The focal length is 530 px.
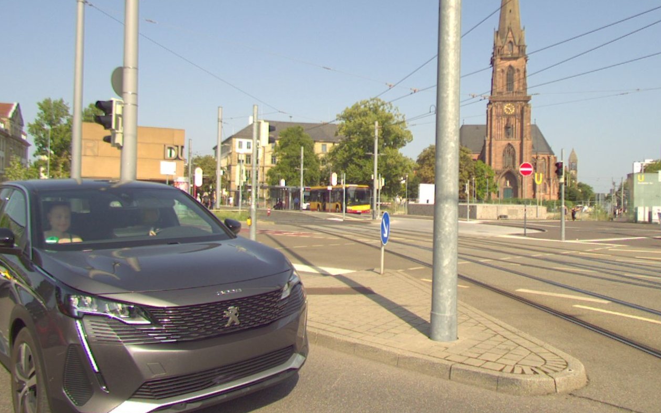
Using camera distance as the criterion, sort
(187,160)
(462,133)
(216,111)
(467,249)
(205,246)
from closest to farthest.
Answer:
(205,246), (462,133), (467,249), (216,111), (187,160)

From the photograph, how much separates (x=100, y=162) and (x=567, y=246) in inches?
1638

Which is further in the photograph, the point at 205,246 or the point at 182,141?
the point at 182,141

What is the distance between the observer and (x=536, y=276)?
411 inches

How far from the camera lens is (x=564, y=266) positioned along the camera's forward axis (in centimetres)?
1221

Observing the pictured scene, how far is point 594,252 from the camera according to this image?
647 inches

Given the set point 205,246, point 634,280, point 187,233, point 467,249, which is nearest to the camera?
point 205,246

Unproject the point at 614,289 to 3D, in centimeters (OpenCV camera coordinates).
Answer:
(480, 136, 864)

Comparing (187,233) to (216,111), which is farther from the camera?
(216,111)

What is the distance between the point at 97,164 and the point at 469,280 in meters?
44.8

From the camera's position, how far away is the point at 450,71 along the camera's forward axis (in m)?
4.83

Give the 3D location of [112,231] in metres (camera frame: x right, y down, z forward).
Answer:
(-2.09, 0.23, 5.22)

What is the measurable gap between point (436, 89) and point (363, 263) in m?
8.26

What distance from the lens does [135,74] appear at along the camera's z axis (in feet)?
34.1

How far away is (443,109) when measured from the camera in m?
4.83

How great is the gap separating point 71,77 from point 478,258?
1267 centimetres

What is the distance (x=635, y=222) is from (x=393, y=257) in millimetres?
37930

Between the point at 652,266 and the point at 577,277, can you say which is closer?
the point at 577,277

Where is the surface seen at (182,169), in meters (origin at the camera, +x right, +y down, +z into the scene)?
(-13.87, -3.44, 50.40)

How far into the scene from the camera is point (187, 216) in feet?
16.0

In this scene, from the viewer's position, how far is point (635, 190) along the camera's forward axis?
142 feet

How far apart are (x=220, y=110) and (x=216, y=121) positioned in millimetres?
801

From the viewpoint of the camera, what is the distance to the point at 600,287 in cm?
885
